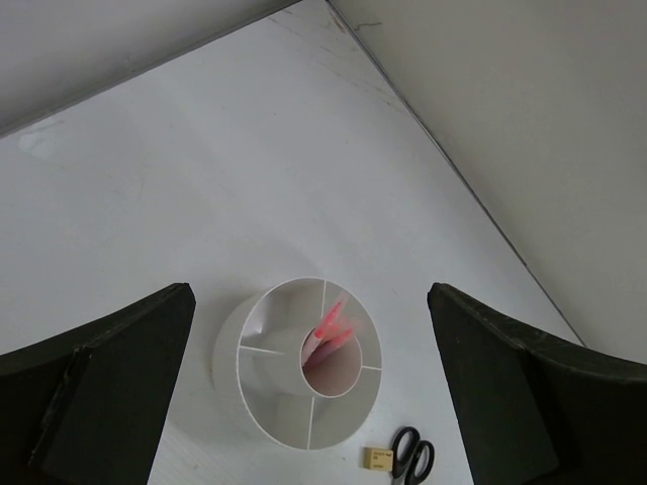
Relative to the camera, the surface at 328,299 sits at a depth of 38.5 cm.
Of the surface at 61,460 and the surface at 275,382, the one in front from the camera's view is the surface at 61,460.
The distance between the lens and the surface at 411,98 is 68.4 cm.
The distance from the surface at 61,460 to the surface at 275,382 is 29.3 cm.
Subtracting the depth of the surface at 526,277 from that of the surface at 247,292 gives -30.1 cm.
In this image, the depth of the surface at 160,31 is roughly 44.6 cm.
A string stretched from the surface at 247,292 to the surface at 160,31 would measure 31.3 cm.
